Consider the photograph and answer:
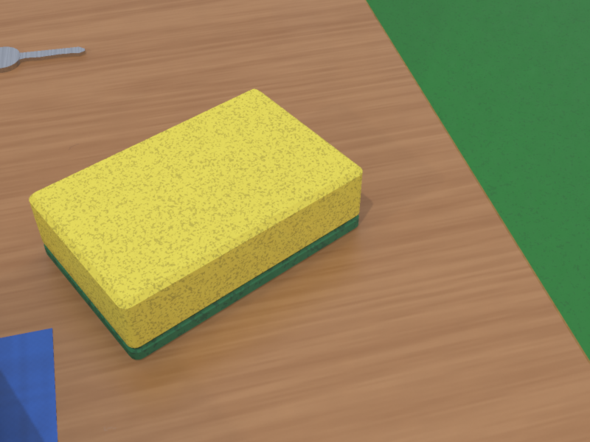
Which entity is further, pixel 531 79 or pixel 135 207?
pixel 531 79

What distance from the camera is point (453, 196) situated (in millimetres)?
335

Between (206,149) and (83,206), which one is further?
(206,149)

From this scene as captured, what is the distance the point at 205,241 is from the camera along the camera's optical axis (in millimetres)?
274

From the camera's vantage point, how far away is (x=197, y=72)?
397 mm

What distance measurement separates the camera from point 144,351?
275 millimetres

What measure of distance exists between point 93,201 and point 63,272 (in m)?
0.03

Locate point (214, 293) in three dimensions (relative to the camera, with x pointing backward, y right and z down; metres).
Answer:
(-0.282, -0.028, 0.026)

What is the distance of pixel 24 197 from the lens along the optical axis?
1.097 ft

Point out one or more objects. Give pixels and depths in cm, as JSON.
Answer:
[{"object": "sponge", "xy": [196, 218], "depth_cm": 28.2}]

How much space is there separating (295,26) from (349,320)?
19.7 cm

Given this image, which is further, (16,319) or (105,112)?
(105,112)

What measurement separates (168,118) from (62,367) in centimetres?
13.8

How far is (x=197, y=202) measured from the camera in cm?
28.8

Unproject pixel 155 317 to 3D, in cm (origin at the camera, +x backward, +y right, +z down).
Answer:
(-26.8, -4.7, 3.2)

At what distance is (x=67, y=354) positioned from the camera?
279 millimetres

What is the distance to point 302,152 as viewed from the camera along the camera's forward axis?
0.31 meters

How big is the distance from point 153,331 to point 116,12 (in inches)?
9.00
